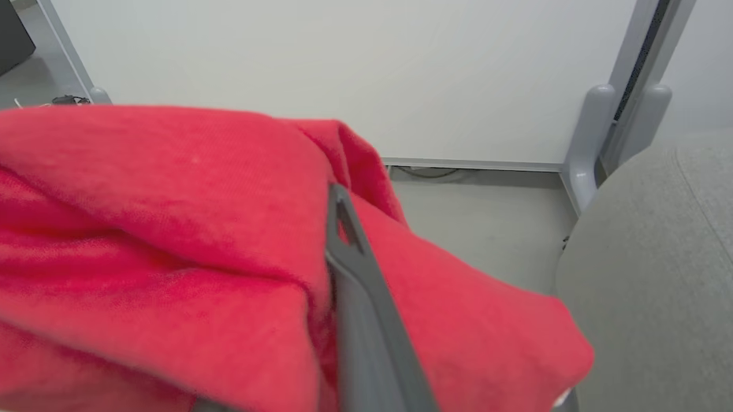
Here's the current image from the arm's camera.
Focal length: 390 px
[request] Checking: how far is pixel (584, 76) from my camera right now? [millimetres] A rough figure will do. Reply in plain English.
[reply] It's about 626 mm away.
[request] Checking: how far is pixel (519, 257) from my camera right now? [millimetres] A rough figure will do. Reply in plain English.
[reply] It's about 710 mm away.
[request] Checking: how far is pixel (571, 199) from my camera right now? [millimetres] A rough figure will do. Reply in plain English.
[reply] It's about 725 mm away.
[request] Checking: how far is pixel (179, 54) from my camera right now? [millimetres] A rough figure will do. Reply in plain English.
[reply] It's about 669 mm away.
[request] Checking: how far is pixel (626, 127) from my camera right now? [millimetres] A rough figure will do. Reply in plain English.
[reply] It's about 679 mm away.
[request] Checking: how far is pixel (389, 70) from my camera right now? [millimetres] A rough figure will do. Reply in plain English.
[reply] It's about 650 mm away.
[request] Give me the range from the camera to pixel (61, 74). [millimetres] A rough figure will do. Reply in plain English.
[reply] Its depth is about 1443 mm.
